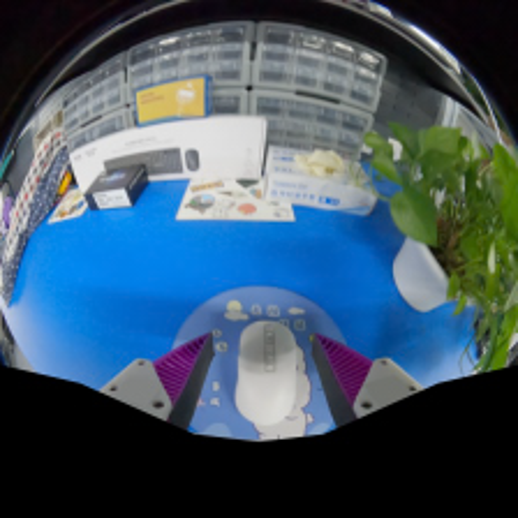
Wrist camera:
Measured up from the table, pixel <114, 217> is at 0 millimetres.
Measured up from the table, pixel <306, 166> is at 75 millimetres.
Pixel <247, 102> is 163 millimetres above the table.
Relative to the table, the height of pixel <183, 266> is 0 millimetres.
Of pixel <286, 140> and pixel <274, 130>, pixel <286, 140> is lower.
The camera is 239 millimetres above the table.
